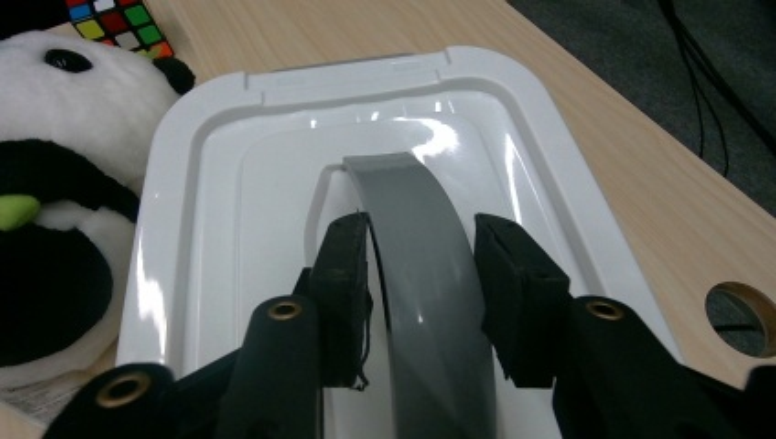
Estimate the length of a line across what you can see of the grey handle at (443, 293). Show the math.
Actual span ≈ 2.1 cm
Opposite edges: (388, 304), (478, 287)
Span in pixels = √((478 - 388)² + (304 - 287)²) = 92 px
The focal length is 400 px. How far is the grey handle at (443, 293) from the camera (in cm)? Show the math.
Depth = focal length × actual span / span in pixels = 400 × 2.1 / 92 = 9.1 cm
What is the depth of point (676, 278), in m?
0.27
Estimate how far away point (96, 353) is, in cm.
21.9
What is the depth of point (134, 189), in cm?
24.5
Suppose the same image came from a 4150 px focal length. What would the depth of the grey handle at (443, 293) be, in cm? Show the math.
Depth = focal length × actual span / span in pixels = 4150 × 2.1 / 92 = 94.7 cm
